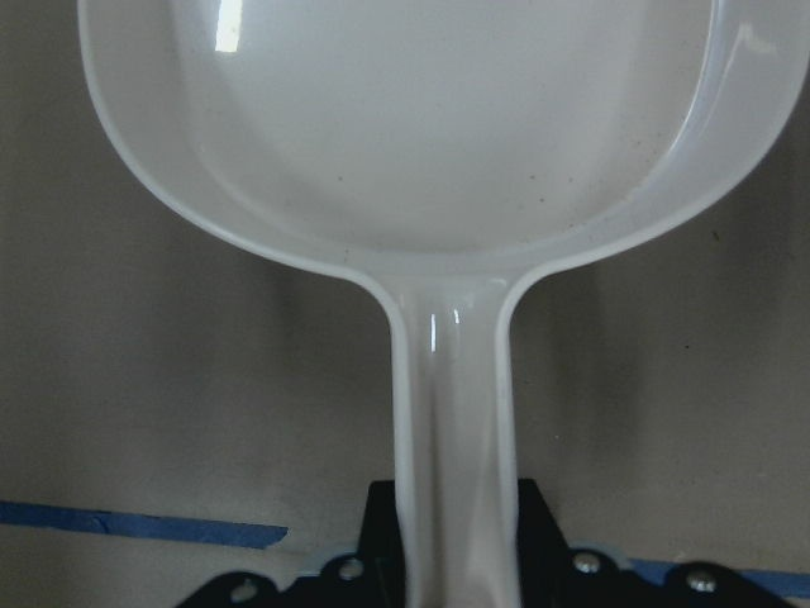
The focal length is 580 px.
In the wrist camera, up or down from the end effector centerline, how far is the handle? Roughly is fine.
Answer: up 0.03 meters
